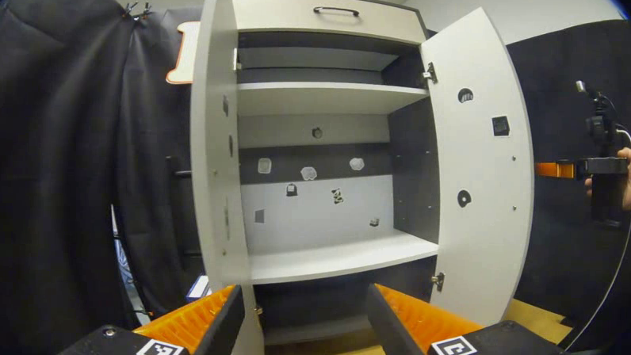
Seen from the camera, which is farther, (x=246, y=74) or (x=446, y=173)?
(x=246, y=74)

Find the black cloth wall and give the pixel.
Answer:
(58, 151)

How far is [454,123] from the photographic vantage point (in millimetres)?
485

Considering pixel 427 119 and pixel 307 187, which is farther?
pixel 307 187

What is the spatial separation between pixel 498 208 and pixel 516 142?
14.0cm

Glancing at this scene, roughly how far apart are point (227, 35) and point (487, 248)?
0.623m

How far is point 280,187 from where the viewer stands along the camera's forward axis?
739mm

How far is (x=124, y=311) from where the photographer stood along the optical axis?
1.767 feet

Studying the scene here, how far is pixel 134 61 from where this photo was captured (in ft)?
2.186

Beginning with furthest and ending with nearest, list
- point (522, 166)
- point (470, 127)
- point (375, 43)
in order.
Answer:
point (375, 43), point (470, 127), point (522, 166)

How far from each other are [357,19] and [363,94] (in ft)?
0.746

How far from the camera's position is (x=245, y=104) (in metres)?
0.602

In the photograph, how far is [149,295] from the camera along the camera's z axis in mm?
678

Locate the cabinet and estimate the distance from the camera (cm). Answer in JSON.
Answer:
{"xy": [325, 127], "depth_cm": 77.2}

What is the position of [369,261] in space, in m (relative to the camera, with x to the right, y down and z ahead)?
(0.124, 0.215, 0.532)

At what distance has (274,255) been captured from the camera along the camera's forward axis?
61.0cm

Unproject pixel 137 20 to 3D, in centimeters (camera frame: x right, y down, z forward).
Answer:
(-73.4, -75.2, 65.9)

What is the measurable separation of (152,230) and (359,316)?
70.9 centimetres

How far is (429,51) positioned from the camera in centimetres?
51.7
